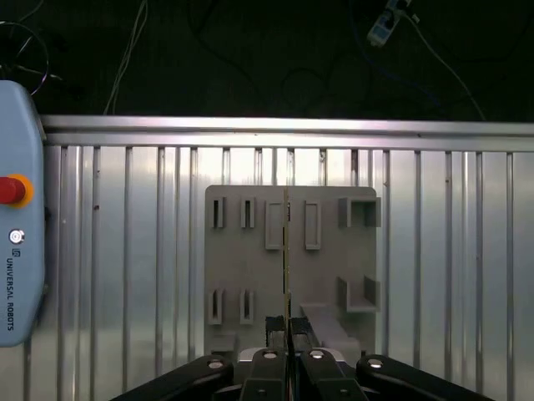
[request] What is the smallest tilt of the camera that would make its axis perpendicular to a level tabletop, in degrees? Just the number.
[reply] 2
